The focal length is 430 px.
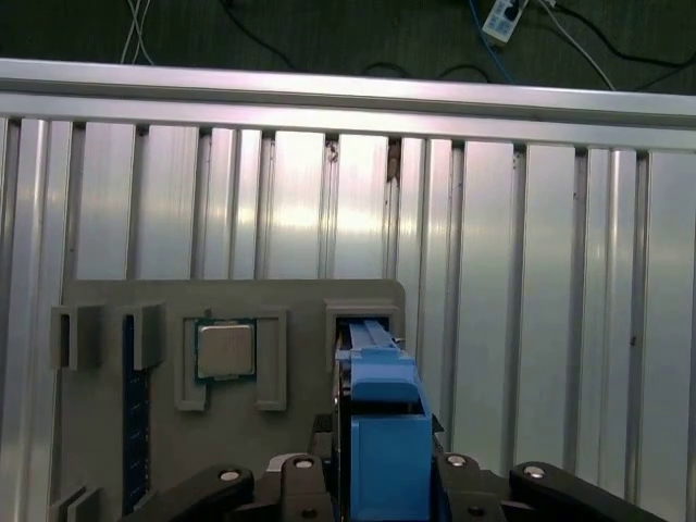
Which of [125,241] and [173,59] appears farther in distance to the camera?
[173,59]

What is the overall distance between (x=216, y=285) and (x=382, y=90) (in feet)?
0.522

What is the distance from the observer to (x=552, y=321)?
0.895 feet

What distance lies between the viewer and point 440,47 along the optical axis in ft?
3.710

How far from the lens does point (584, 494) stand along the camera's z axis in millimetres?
101

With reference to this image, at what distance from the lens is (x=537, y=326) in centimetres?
27.2

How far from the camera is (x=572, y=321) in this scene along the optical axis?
0.901 feet

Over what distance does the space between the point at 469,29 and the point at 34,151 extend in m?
1.150

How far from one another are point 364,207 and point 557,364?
15.8 cm

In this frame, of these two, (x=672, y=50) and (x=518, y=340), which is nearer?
(x=518, y=340)

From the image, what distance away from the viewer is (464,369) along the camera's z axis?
0.888 ft

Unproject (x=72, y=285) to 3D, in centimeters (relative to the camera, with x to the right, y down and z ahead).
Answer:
(-16.5, 1.2, 25.8)

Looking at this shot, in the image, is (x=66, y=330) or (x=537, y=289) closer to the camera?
(x=66, y=330)

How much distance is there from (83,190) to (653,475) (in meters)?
0.403

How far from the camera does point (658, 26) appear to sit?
3.773ft

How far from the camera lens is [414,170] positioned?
0.274 meters

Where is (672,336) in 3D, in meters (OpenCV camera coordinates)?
(0.210, 0.045, 0.273)
